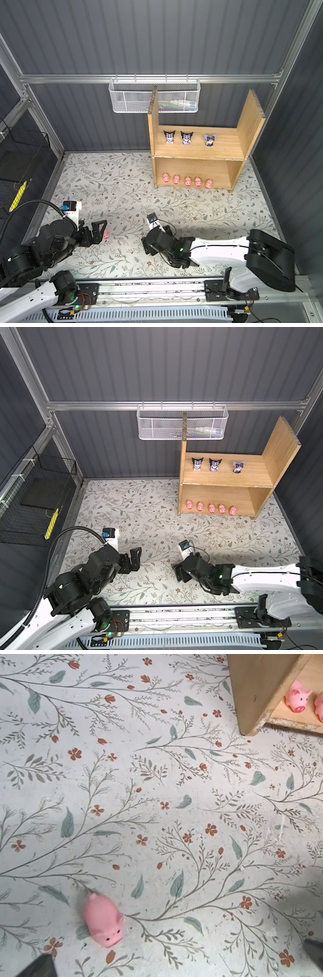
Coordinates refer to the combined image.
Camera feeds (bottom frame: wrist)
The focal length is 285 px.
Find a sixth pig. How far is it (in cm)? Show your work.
Pixel: (104, 921)
Opposite edges: (87, 898), (119, 942)
Span in pixels = sqrt((119 - 87)^2 + (942 - 898)^2) = 54 px
True span: about 4.9 cm
Distance from the camera = focal length * true span / span in pixels = 285 * 4.9 / 54 = 25.9 cm
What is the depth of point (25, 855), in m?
0.297
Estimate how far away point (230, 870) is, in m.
0.362
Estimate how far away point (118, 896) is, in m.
0.308
